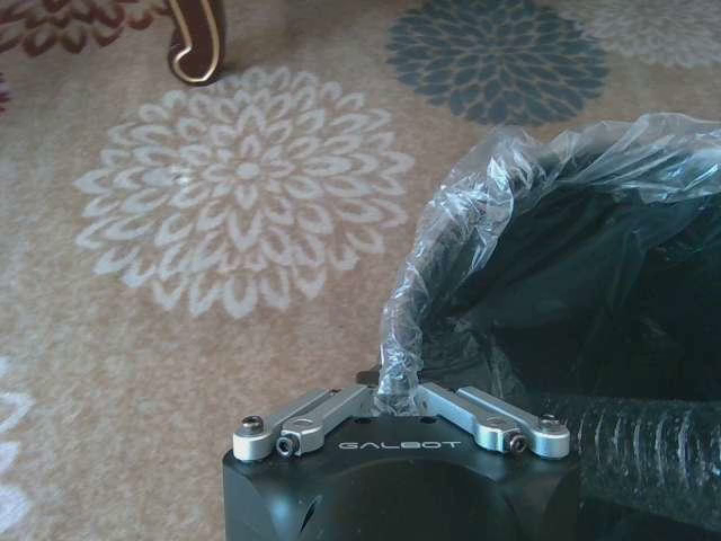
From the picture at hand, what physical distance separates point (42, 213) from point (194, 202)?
0.633 ft

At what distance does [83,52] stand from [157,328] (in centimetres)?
54.2

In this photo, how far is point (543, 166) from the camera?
17.4 centimetres

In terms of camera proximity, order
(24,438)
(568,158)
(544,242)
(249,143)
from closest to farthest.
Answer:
(568,158)
(544,242)
(24,438)
(249,143)

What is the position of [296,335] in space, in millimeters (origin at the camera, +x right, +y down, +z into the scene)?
(-72, 65, 492)

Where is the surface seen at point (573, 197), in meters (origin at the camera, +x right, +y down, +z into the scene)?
(0.092, -0.034, 0.192)

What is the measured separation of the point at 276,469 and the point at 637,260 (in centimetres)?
19.5

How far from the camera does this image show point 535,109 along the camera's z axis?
684 mm

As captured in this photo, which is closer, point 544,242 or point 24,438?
point 544,242

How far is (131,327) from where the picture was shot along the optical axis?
1.615 ft

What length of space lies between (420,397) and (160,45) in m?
0.81

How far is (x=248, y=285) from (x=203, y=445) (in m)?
0.18

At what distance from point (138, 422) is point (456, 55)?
0.71 meters

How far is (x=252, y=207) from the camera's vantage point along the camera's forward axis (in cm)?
57.8

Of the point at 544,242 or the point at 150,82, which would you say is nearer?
the point at 544,242

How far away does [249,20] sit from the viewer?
78.2 cm

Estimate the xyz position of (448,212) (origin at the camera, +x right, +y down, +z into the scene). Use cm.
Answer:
(3.4, -2.5, 17.3)

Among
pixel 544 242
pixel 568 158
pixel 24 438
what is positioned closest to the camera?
pixel 568 158

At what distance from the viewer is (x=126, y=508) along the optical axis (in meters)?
0.41

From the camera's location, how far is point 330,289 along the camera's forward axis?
52.2 centimetres

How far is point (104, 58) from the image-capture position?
0.72m

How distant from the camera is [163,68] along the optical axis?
0.71 m

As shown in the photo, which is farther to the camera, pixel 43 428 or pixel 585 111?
pixel 585 111
